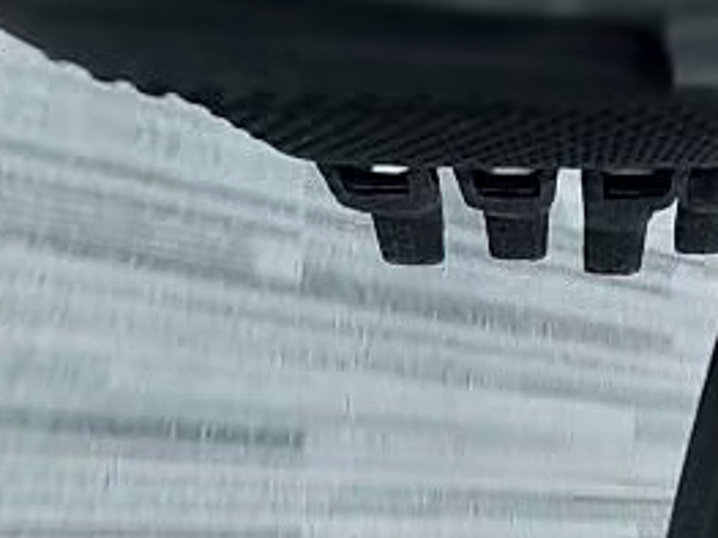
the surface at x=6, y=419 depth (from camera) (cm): 60.5
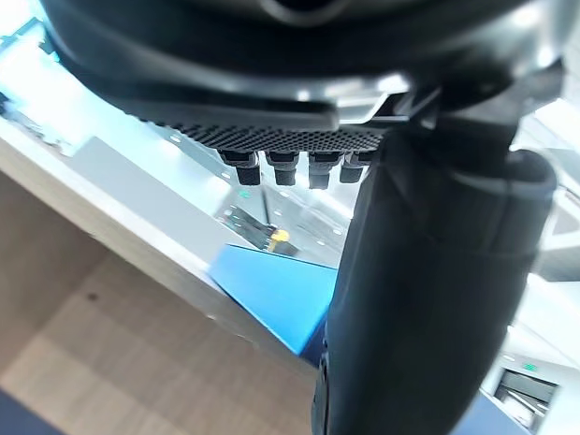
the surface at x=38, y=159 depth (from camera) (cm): 18.9
